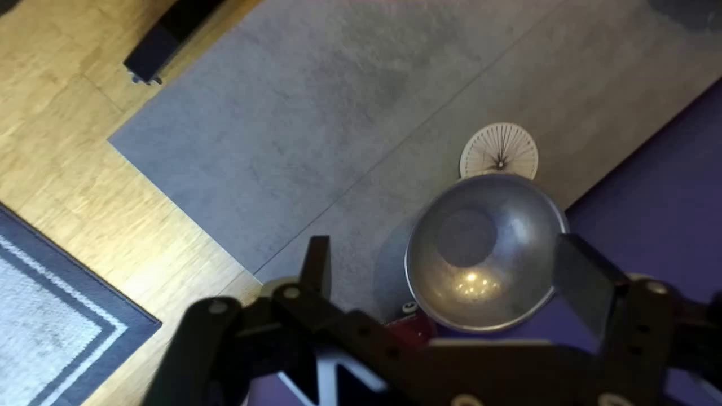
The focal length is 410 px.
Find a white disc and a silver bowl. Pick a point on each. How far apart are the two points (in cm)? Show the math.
White disc: at (500, 150), depth ≈ 51.7 cm
Silver bowl: at (489, 226), depth ≈ 53.9 cm
Difference in the image plane ≈ 9.7 cm
Depth difference = 53.9 − 51.7 = 2.2 cm
Straight-line distance = √(difference in the image plane² + depth difference²) = √(9.7² + 2.2²) = 9.9 cm
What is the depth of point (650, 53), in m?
0.526
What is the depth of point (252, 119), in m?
0.469
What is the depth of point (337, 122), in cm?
48.5
